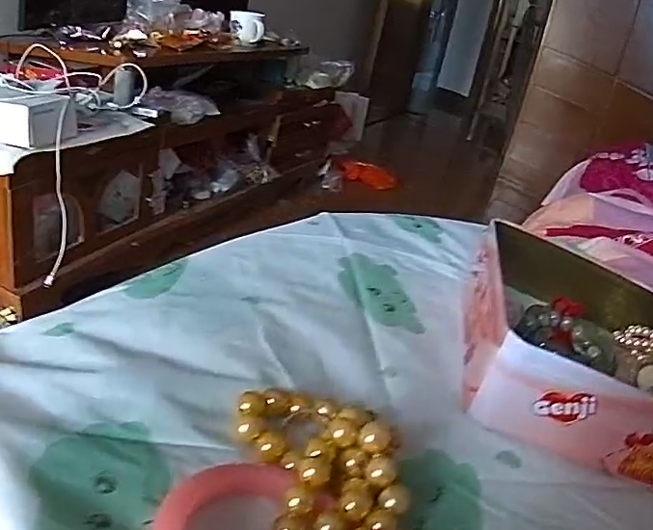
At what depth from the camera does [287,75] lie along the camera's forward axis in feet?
6.017

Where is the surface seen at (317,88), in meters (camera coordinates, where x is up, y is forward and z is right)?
(0.595, 1.928, -0.013)

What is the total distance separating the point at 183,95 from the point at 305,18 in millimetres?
1252

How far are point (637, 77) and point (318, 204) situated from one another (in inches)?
74.84

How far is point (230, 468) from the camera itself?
0.602ft

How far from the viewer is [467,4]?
14.306ft

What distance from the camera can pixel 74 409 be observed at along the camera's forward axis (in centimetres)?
19.2

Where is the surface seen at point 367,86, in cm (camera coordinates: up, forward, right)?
(100.7, 321.4, 24.4)

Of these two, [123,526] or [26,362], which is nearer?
[123,526]

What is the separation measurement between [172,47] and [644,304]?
1.216m

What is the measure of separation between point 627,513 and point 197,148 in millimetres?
1534

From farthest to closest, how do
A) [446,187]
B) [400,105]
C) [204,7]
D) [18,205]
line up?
[400,105] > [446,187] > [204,7] > [18,205]

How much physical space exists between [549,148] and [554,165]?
0.090 metres

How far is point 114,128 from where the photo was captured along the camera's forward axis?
44.41 inches

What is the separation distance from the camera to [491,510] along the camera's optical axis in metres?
0.214

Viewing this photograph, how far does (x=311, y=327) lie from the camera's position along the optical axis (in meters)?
0.280

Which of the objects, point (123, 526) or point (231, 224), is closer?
point (123, 526)

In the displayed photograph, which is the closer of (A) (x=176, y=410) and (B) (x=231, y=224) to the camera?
(A) (x=176, y=410)

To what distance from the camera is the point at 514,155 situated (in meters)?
3.140

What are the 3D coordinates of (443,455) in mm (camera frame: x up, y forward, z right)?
(-77, 235, 50)

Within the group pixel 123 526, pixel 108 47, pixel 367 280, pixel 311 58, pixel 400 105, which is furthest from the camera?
pixel 400 105

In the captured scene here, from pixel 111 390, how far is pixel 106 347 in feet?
0.095

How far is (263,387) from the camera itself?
0.764ft
